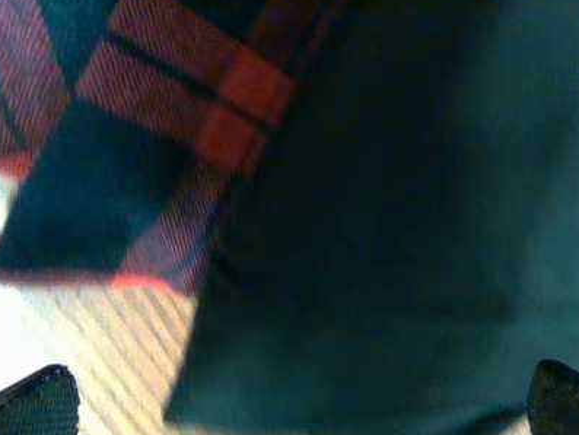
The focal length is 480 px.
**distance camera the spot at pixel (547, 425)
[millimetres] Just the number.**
75

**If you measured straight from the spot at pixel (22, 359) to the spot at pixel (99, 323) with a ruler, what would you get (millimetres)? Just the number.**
26

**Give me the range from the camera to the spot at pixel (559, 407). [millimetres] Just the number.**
72

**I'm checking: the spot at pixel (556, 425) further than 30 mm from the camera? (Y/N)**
Y.

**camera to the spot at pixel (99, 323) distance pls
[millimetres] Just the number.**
159

